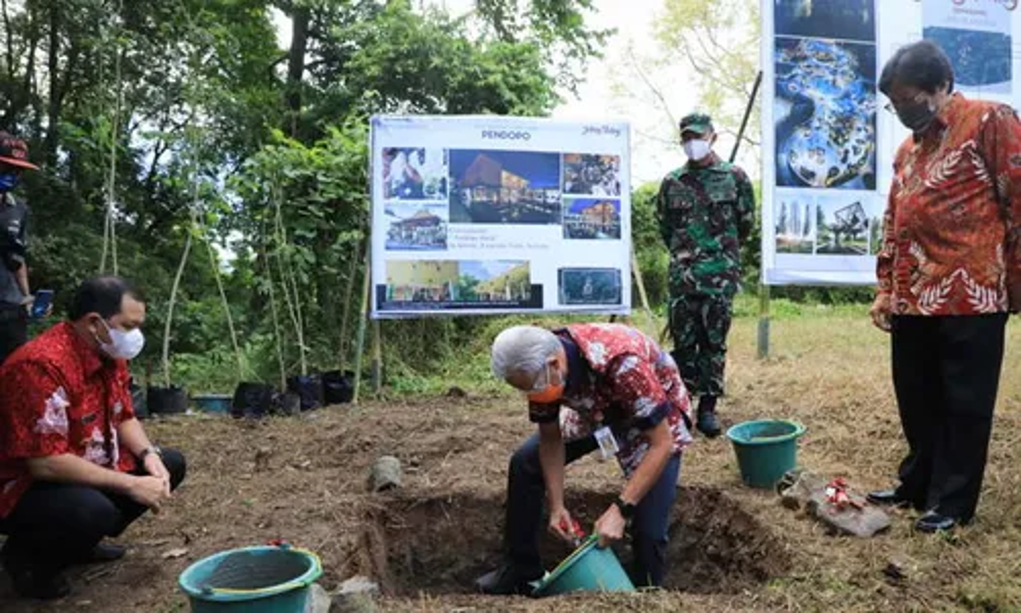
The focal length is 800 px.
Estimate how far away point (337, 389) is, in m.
6.184
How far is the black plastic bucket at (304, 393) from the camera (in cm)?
599.2
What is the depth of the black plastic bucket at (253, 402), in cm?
580.5
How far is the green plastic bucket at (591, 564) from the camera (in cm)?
263.5
